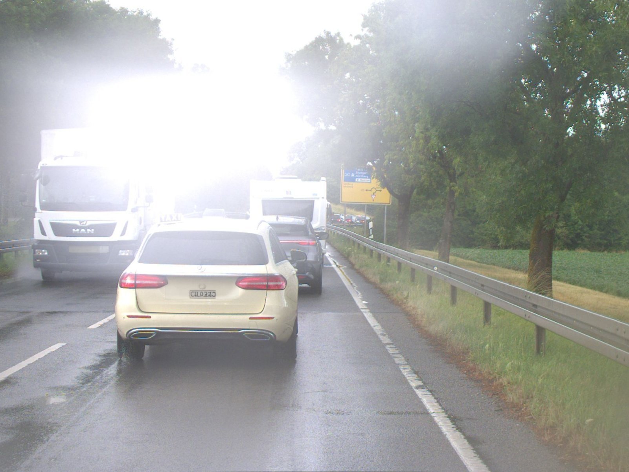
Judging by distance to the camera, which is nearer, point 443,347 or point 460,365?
point 460,365

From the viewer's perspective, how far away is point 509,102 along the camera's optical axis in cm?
2694

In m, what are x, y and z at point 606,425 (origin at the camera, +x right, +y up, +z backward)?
(1.93, -1.24, -8.90)

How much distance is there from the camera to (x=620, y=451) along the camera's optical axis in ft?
26.8

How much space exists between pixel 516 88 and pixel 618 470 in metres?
19.6

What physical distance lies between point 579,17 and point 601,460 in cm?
2018

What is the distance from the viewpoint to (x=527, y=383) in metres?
11.5

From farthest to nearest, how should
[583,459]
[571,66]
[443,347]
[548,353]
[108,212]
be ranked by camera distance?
[108,212], [571,66], [443,347], [548,353], [583,459]

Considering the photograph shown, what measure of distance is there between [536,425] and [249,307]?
13.2 feet

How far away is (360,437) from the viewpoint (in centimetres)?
933

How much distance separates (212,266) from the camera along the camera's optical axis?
506 inches

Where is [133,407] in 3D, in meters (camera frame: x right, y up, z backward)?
(-1.45, -1.36, -10.80)

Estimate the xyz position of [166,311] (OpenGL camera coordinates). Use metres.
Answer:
(-1.42, -0.72, -12.87)

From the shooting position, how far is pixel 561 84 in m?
29.3

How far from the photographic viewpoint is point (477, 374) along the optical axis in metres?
12.9

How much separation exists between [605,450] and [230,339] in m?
5.31

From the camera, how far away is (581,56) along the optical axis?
26.1 metres

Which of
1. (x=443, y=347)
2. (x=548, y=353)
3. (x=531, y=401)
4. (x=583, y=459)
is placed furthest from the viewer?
(x=443, y=347)

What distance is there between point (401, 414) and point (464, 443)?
4.69 feet

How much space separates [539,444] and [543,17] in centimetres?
1894

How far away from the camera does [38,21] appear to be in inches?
2074

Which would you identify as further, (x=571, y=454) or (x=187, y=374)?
(x=187, y=374)

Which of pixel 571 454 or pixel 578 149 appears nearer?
pixel 571 454
